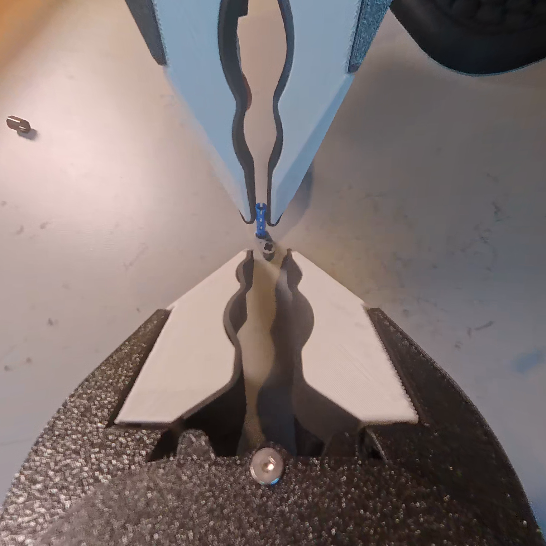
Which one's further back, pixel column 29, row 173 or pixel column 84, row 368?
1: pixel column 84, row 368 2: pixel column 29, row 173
2: pixel column 29, row 173
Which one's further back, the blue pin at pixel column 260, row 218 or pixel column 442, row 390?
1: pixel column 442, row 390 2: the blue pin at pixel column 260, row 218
2: the blue pin at pixel column 260, row 218
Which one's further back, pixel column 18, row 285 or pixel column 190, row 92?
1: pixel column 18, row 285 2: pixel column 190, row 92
1: pixel column 18, row 285
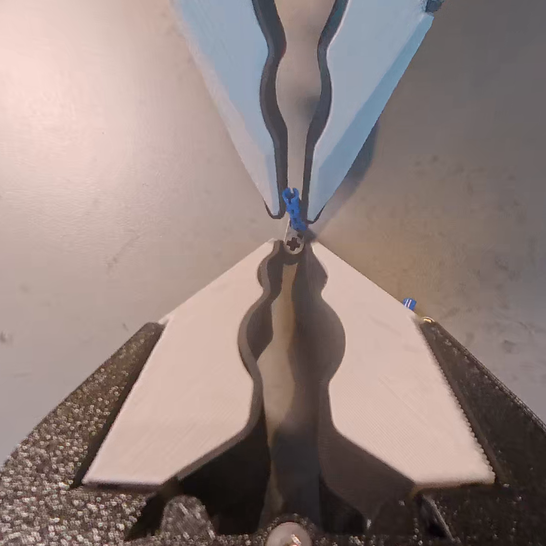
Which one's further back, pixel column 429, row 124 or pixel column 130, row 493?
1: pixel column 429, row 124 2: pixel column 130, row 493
1: pixel column 429, row 124
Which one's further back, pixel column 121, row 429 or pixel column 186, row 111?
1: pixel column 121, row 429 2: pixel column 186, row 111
2: pixel column 186, row 111
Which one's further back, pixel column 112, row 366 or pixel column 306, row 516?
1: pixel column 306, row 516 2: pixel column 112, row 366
1: pixel column 306, row 516
